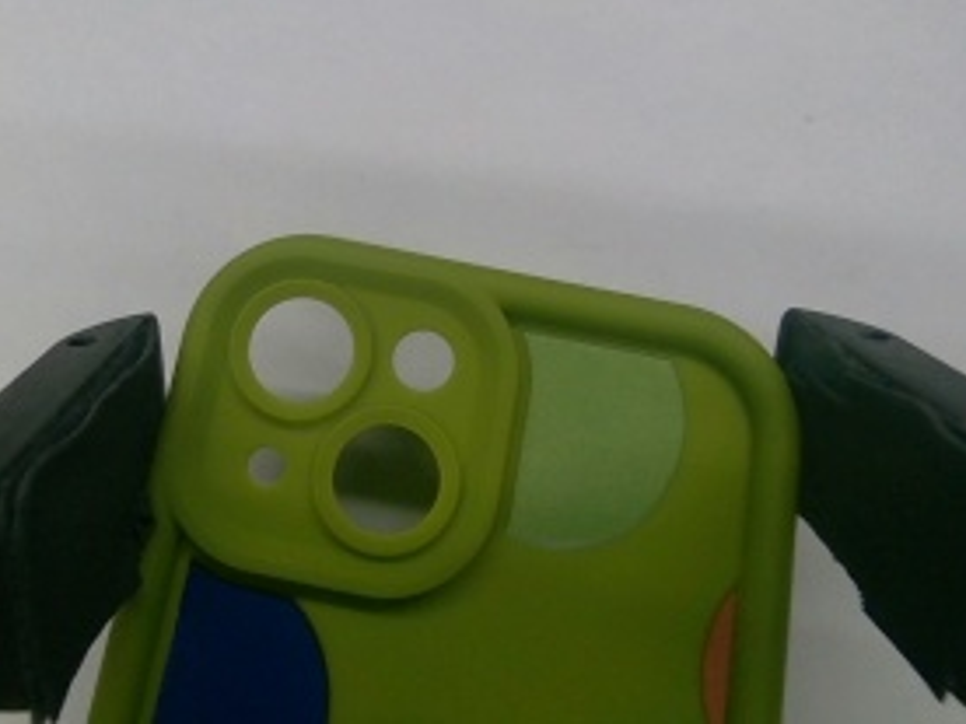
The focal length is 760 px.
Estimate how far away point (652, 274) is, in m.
0.135
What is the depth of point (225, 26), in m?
0.158
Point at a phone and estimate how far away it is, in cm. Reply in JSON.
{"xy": [470, 484], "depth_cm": 7.8}
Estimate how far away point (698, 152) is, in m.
0.145
